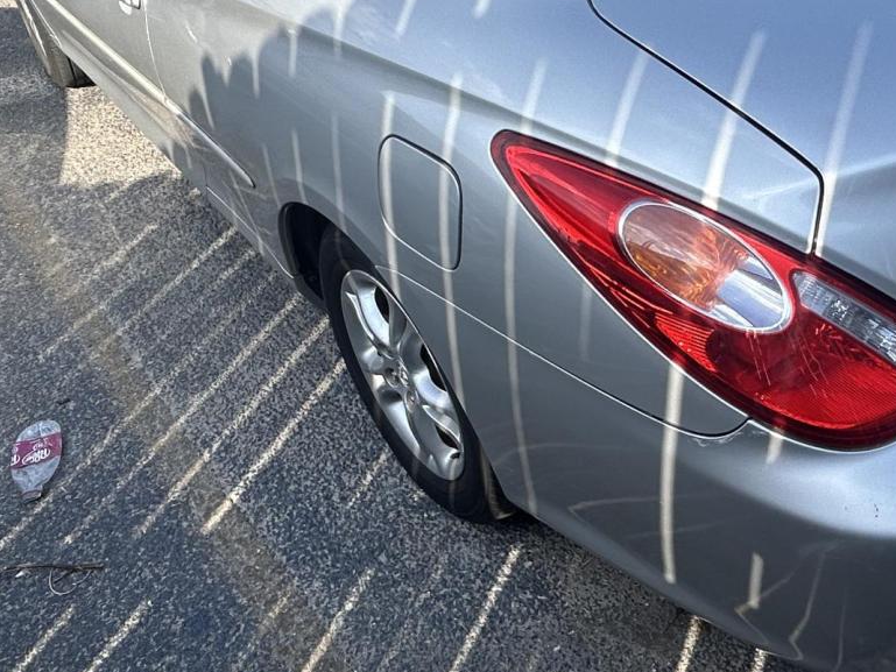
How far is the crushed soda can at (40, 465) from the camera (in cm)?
270.3
